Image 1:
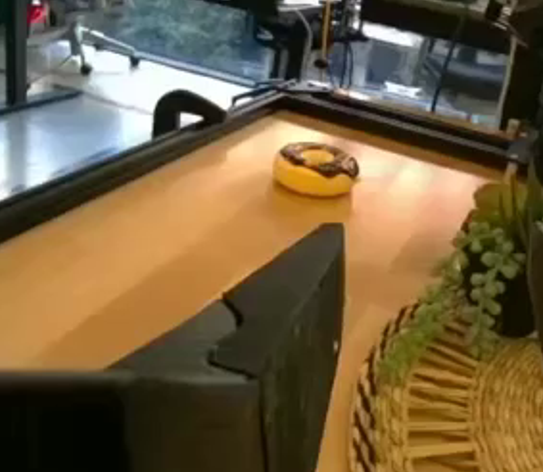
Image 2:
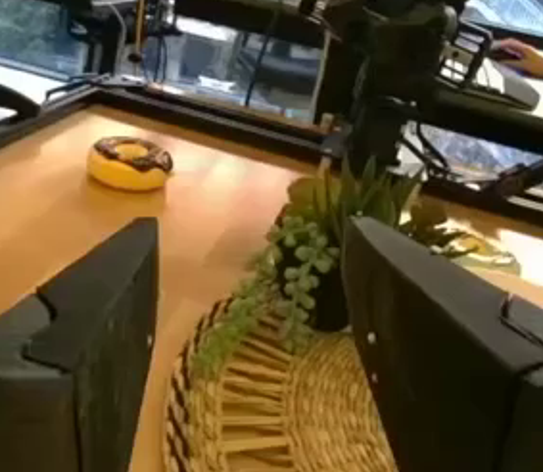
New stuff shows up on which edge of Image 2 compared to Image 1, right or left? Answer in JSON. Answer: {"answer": "right"}
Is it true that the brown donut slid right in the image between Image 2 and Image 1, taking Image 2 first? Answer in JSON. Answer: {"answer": "yes"}
